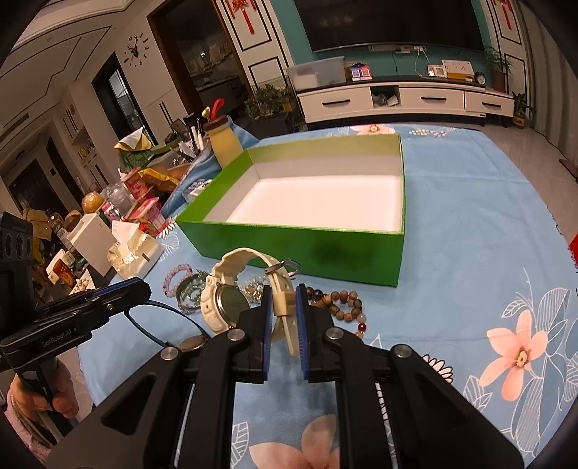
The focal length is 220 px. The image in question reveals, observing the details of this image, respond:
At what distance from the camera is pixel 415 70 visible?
131.3 centimetres

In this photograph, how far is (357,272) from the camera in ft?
0.66

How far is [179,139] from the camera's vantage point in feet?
1.92

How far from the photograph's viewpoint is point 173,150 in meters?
0.57

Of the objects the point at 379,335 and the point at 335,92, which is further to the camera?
the point at 335,92

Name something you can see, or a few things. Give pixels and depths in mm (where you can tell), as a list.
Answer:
- white watch (231, 303): 135 mm
- brown bead bracelet (340, 303)

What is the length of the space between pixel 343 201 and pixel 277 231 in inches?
5.83

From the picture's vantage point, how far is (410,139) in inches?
15.55

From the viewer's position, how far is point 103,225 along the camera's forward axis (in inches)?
15.36

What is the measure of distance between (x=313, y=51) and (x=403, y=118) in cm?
98.8

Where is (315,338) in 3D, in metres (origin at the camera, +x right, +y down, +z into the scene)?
(0.011, 0.040, 0.078)

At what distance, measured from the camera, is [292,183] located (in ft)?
1.27

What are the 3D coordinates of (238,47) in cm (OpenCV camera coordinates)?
(-46.2, -183.1, 155.6)

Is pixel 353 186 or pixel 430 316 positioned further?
pixel 353 186

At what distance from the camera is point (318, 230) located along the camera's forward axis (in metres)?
0.18

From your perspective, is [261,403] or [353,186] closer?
[261,403]

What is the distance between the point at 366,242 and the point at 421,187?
197 millimetres

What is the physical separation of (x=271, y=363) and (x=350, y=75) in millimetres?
2017
